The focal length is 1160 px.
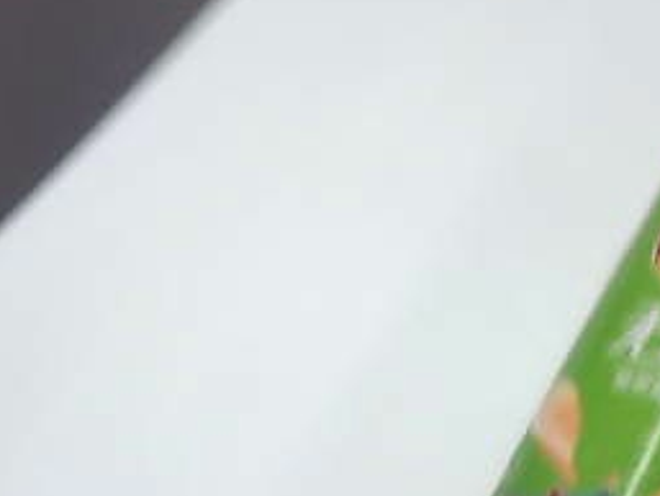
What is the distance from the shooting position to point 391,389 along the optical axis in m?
0.409

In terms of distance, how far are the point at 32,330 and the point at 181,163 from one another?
0.290ft

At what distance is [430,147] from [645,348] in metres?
0.149

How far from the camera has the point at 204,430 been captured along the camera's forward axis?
1.347 feet

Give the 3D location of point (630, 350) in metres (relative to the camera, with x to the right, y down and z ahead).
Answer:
(0.085, 0.029, 0.332)

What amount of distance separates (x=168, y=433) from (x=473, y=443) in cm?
10.8

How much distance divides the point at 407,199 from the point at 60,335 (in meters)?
0.141

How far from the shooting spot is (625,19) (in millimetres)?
471

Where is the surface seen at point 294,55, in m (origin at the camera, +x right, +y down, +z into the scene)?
(-0.015, -0.080, 0.484)

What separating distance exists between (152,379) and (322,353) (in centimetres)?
6.3

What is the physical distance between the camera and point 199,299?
1.430ft

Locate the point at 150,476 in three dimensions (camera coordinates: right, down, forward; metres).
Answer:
(-0.063, 0.080, 0.405)

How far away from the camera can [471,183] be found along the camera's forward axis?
443mm

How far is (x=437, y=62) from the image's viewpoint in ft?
1.551

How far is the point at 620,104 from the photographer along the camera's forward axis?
0.452m

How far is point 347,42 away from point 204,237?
10.4 centimetres

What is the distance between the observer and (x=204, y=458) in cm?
40.5

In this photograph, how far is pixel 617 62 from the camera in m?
0.461
